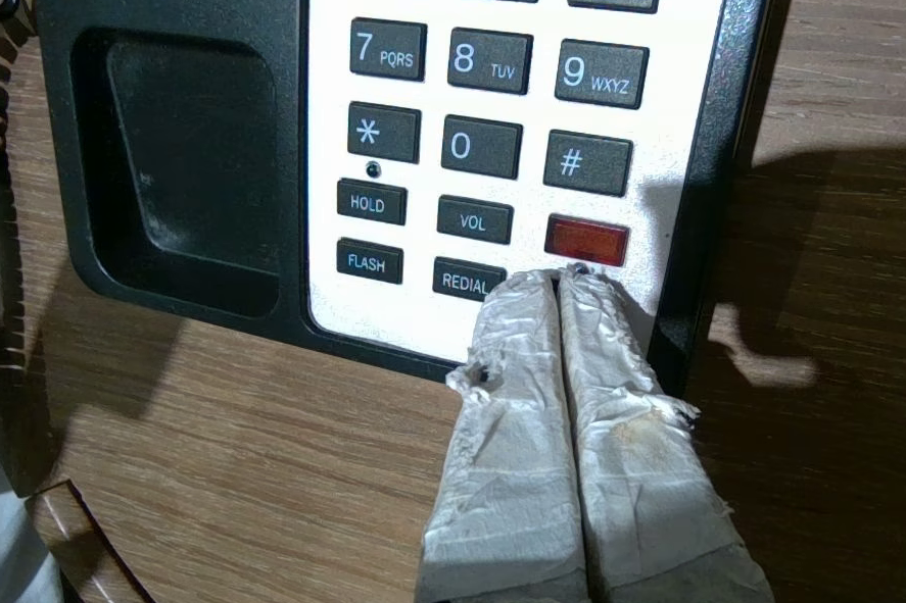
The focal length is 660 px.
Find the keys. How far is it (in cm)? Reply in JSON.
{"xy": [474, 146], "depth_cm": 11.6}
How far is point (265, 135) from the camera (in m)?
0.139
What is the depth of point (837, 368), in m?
0.140
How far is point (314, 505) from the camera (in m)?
0.192
